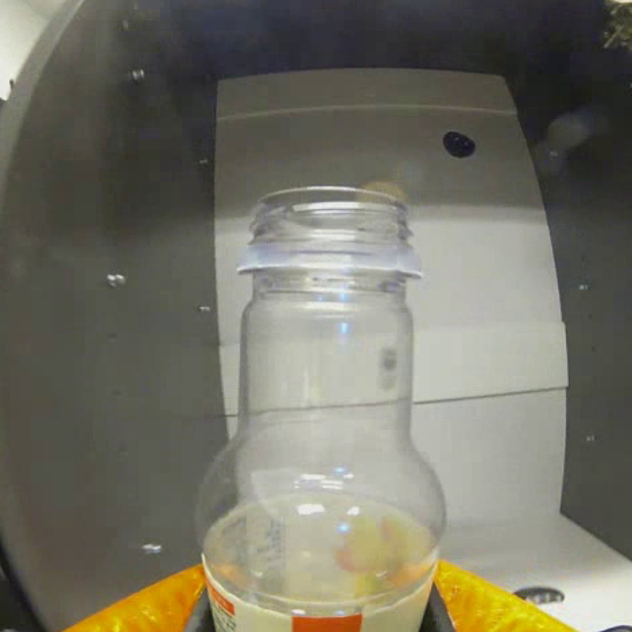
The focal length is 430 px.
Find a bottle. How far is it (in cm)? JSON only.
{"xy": [317, 504], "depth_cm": 8.1}
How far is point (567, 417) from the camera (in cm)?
40.8
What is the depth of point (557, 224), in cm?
38.5
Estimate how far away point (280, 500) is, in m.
0.08
